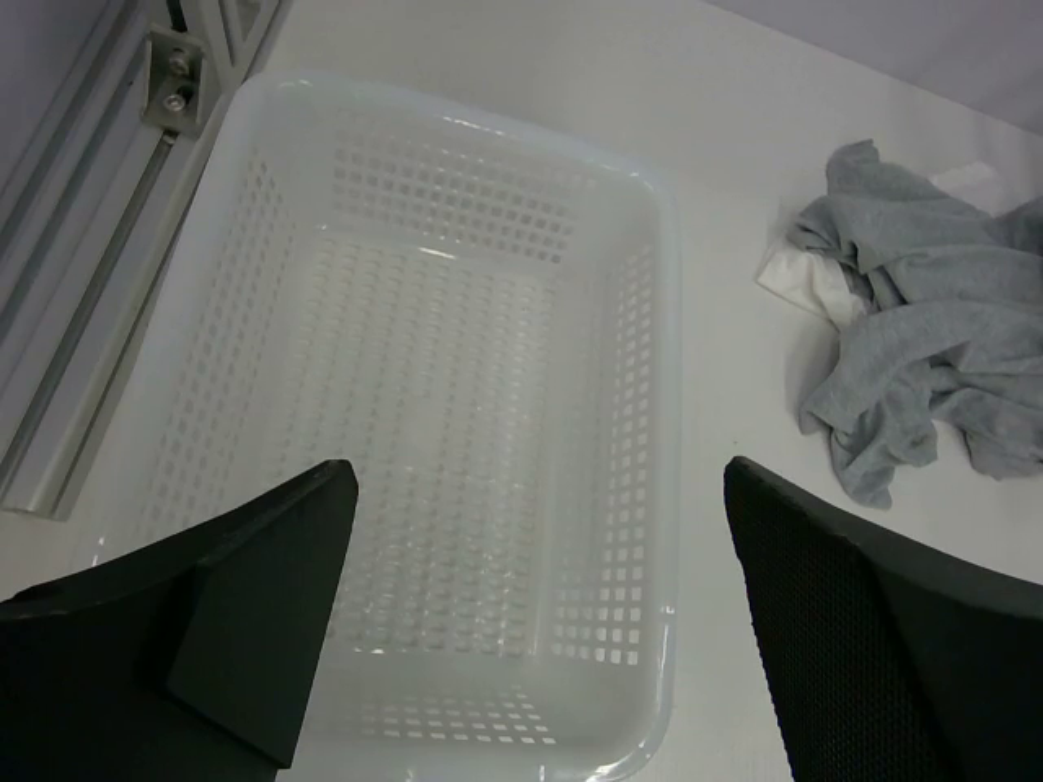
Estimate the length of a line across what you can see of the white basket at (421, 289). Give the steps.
True span ≈ 26.9 cm
Edge pixels: (116, 418), (676, 442)
Apparent span = √((676 − 116)² + (442 − 418)²) = 561 px
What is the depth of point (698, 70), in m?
0.602
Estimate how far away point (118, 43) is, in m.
0.448
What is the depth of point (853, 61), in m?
0.674
